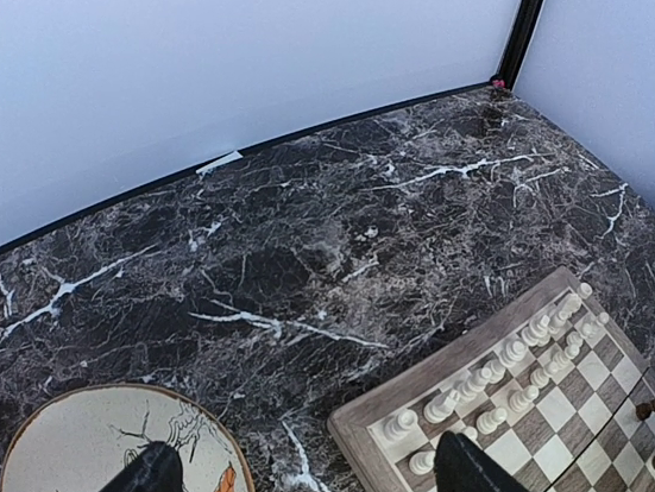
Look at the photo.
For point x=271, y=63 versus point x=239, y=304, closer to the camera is point x=239, y=304.
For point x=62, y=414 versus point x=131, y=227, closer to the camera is point x=62, y=414.
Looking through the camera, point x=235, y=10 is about 0.368 metres away.
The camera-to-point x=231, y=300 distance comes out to 0.350 metres.
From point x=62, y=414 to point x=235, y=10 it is 0.408 metres.
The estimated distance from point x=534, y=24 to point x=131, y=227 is 0.751 metres.
